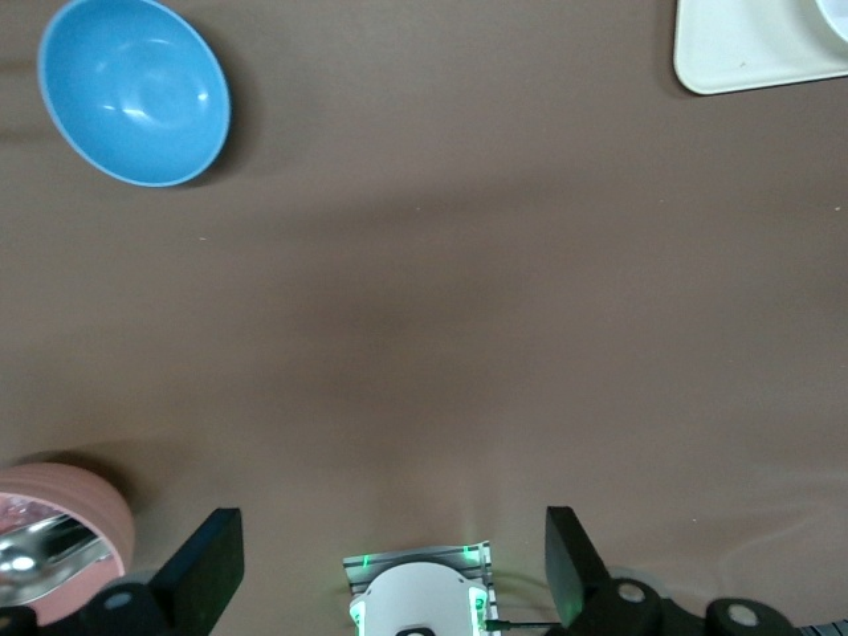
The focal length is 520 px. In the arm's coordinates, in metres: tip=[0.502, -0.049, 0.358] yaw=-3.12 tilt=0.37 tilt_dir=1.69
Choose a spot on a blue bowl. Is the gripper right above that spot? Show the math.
Blue bowl: at (130, 80)
Spot straight below the gripper: (401, 222)
Offset right in the picture ~ -0.213 m
Offset up in the picture ~ 0.129 m
Picture right, in the arm's axes = (cos(yaw), sin(yaw)) = (cos(-3.12), sin(-3.12)) = (-1.000, -0.022)
Picture up, in the arm's axes = (-sin(yaw), cos(yaw)) = (0.022, -1.000)
Move = offset right * picture right + offset up * picture up = -0.213 * (-1.000, -0.022) + 0.129 * (0.022, -1.000) = (0.216, -0.124) m
Target = tip + move = (0.502, -0.049) + (0.216, -0.124) = (0.718, -0.173) m
Distance to move = sqrt(0.216**2 + (-0.124)**2) = 0.249 m
Lined up (within 0.02 m)? 0.249 >= 0.02, so no
